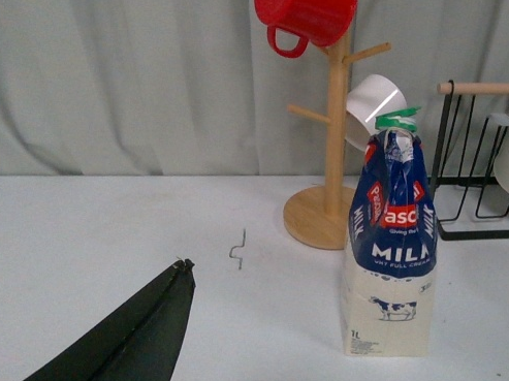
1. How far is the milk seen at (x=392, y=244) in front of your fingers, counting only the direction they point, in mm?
146 mm
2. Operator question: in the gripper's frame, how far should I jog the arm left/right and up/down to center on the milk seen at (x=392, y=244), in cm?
right: 4.4 cm / down: 11.2 cm
